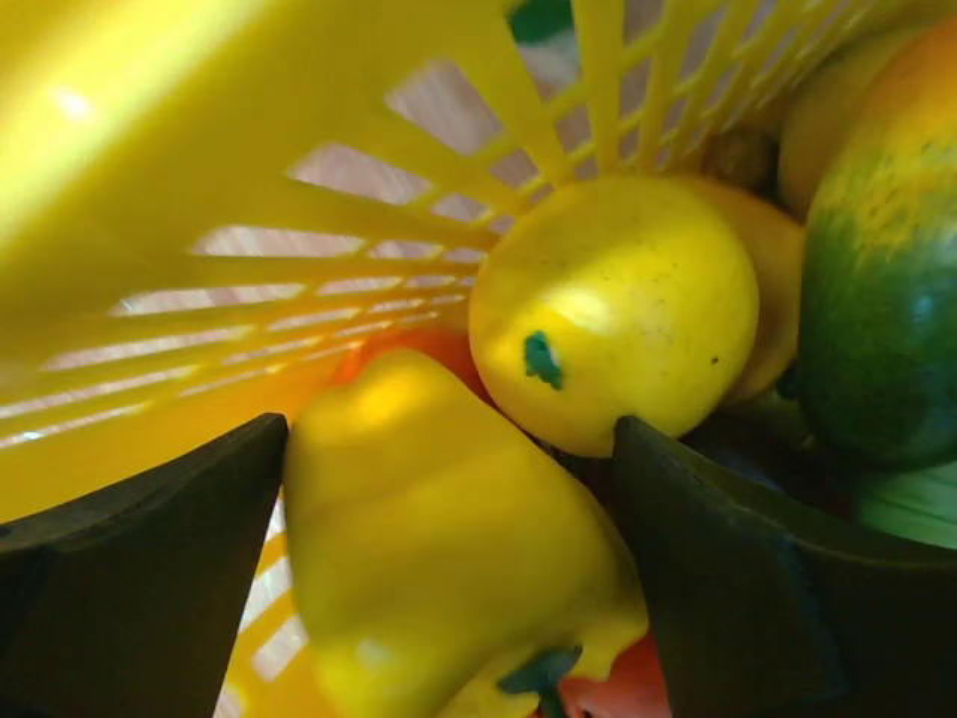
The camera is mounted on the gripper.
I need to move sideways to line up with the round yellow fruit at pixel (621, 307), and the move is 41 millimeters right.
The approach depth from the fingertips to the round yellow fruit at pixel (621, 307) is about 17 millimeters.
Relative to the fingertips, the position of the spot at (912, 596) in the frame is lower.
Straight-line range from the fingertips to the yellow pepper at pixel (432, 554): 39 millimeters.
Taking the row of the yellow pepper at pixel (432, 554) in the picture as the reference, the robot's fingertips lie above it.
